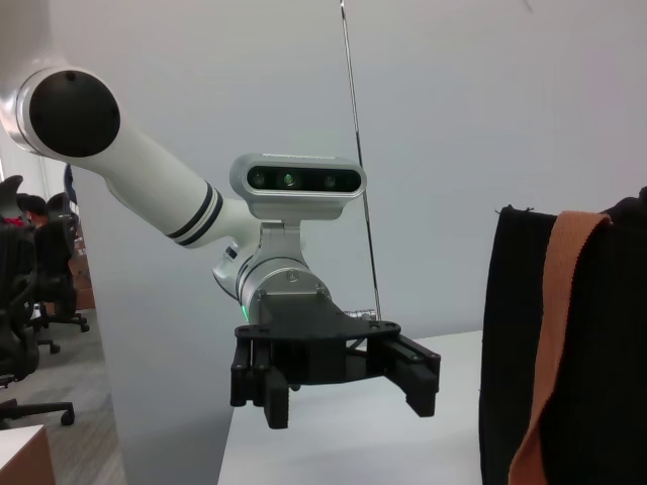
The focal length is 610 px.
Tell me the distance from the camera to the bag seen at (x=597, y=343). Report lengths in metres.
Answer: About 0.280 m.
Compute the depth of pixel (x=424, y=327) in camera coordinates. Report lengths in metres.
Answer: About 0.840 m.
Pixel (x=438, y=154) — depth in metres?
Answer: About 0.814 m.
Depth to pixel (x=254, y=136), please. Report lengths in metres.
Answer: About 0.803 m.
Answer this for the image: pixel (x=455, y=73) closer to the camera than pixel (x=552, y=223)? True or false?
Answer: False.
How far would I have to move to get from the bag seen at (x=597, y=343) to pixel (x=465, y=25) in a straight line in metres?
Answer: About 0.614 m.
